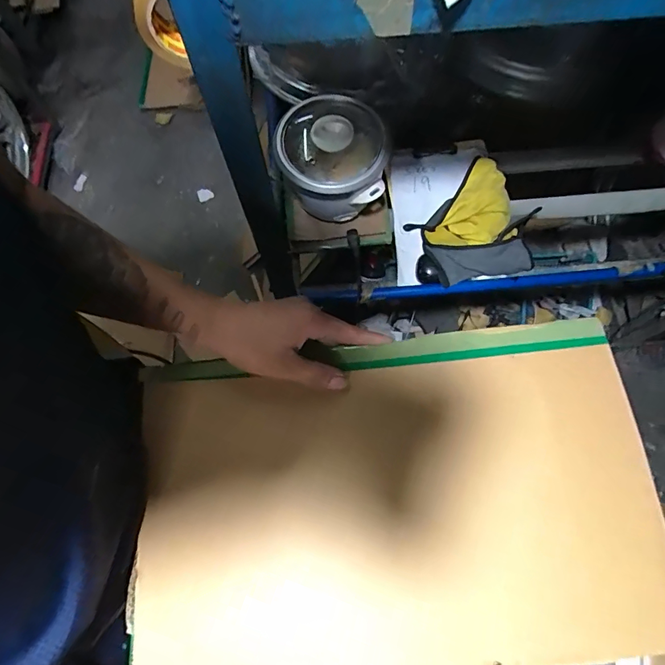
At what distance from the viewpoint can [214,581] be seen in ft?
1.118

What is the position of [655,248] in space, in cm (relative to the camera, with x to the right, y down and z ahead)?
(119.2, -31.0, 154.2)

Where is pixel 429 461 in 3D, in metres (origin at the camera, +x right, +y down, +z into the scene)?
(0.083, 0.111, 0.361)

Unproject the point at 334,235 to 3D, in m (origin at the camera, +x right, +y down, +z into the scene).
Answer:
(0.004, -0.212, 0.910)

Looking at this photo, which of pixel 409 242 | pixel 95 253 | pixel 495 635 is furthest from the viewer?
pixel 409 242

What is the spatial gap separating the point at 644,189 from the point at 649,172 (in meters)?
0.047

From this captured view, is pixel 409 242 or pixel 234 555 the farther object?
pixel 409 242

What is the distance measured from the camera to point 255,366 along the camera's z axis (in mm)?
364

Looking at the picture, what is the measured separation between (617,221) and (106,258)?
1.786 metres

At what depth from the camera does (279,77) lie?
102.8 cm

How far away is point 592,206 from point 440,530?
946 mm

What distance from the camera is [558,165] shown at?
100.8 centimetres

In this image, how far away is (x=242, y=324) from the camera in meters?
0.356

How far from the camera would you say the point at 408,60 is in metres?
0.818

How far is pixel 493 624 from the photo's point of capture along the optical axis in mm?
317

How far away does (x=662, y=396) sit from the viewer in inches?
63.53

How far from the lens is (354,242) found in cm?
86.6

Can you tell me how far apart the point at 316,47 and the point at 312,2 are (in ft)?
2.196

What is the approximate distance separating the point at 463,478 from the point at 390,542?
83 millimetres

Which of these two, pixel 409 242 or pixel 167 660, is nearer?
pixel 167 660

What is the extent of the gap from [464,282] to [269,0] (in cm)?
61.1

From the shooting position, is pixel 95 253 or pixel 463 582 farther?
pixel 95 253

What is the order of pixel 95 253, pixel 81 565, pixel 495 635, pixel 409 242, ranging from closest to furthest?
pixel 81 565
pixel 495 635
pixel 95 253
pixel 409 242
